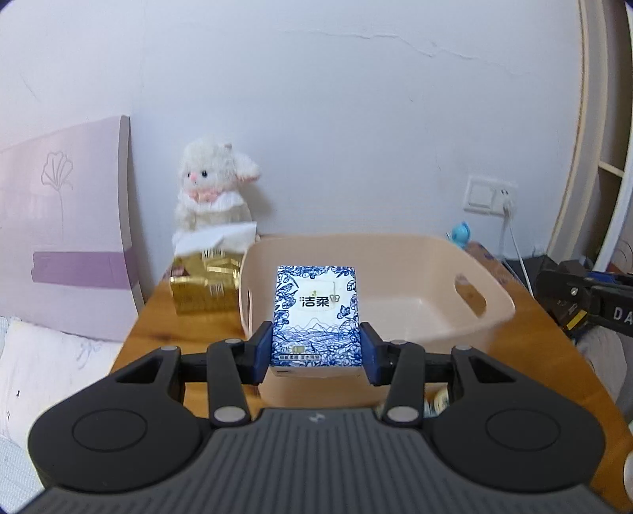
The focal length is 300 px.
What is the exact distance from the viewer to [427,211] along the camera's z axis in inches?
26.78

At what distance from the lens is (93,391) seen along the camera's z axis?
0.055 m

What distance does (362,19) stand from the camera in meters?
0.454

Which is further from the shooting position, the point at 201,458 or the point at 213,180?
the point at 213,180

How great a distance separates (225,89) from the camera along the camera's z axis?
0.511 meters

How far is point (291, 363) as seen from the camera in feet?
0.444

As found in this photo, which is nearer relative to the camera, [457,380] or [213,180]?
[457,380]

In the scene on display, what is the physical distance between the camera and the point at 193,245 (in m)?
0.430

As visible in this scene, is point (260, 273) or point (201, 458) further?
point (260, 273)

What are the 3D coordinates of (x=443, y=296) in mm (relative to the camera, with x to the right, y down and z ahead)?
(199, 62, 435)

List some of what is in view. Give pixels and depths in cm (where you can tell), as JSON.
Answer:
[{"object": "white plush lamb", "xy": [213, 185], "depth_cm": 50.0}, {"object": "beige plastic bin", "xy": [395, 257], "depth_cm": 44.0}, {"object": "lilac headboard", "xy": [63, 206]}, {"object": "blue-and-white tissue pack", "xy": [316, 316], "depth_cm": 15.2}, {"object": "gold packet", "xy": [206, 288], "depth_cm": 40.6}]

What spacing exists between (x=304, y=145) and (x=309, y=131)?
32 millimetres

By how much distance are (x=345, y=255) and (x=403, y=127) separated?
0.350 m

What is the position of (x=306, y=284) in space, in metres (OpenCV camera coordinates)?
(-0.006, 0.015, 0.165)

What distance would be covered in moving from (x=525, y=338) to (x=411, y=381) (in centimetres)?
47.5

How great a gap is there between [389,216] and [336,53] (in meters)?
0.390

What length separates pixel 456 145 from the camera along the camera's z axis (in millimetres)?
602

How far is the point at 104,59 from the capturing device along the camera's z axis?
42.1 centimetres
